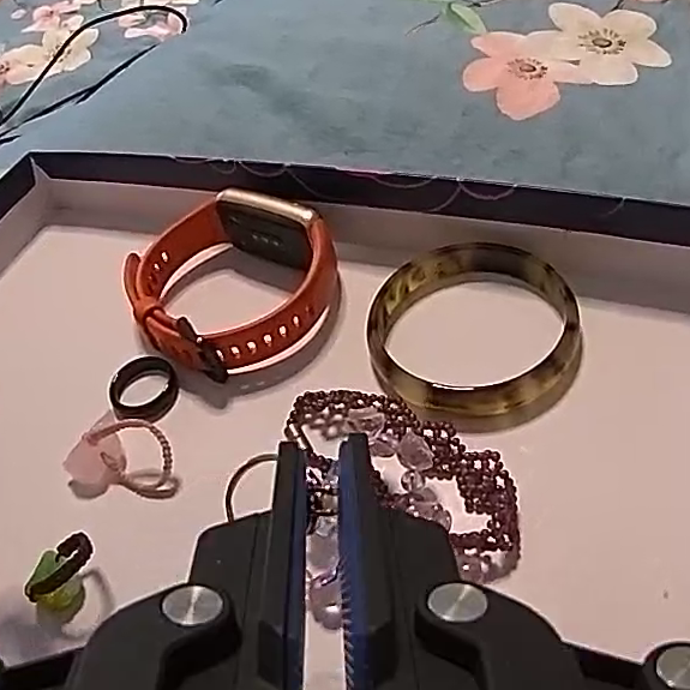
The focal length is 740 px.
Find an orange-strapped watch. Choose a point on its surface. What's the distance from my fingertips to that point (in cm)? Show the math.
Where the fingertips would meet: pixel (321, 486), depth: about 12.9 cm
Orange-strapped watch: pixel (267, 228), depth: about 24.2 cm
Ahead = object depth - fingertip depth = 24.2 - 12.9 = 11.3 cm
Right of the fingertips: about -1.7 cm
Down from the fingertips: about -5.4 cm
Distance = sqrt(ahead^2 + right^2 + down^2) = sqrt(11.3^2 + (-1.7)^2 + (-5.4)^2) = 12.6 cm
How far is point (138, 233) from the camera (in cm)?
29.0
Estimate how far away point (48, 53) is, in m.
0.766
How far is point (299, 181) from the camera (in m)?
0.248
